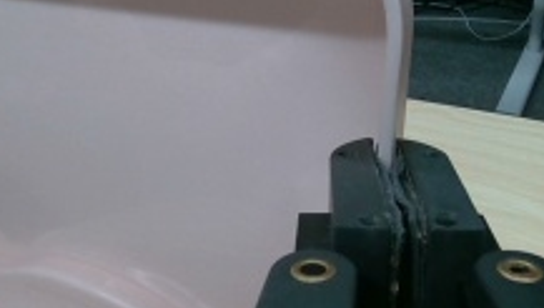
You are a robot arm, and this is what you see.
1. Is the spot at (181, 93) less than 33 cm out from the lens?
Yep.
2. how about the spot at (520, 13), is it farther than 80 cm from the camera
Yep.
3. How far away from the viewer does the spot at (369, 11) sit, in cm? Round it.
11 cm.
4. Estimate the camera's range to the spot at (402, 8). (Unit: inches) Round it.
3 in.
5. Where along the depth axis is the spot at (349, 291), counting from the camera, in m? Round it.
0.06 m.
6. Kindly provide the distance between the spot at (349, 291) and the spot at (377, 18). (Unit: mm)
60 mm.
